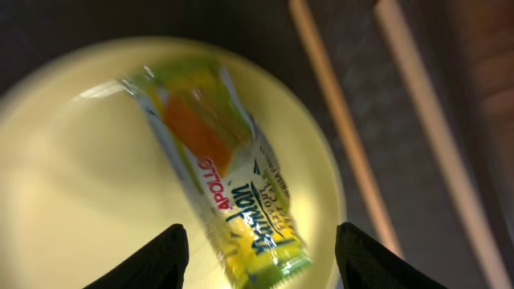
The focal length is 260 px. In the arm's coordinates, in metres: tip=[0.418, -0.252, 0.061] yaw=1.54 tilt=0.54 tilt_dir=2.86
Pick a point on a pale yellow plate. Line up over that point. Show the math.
Pale yellow plate: at (91, 196)
Going straight down, the gripper lands at: (242, 209)
Offset right in the picture: about -0.081 m
Offset up in the picture: about 0.008 m
Picture right, in the arm's axes = (cos(yaw), sin(yaw)) = (cos(1.54), sin(1.54)) = (0.031, 1.000)
Picture up, in the arm's axes = (-sin(yaw), cos(yaw)) = (-1.000, 0.031)
Move = offset right * picture right + offset up * picture up = -0.081 * (0.031, 1.000) + 0.008 * (-1.000, 0.031) = (-0.011, -0.081) m
Target = tip + move = (0.418, -0.252) + (-0.011, -0.081) = (0.407, -0.333) m
Length of the move = sqrt((-0.011)^2 + (-0.081)^2) = 0.082 m
Lined up before the move (within 0.02 m)? 0.082 >= 0.02, so no
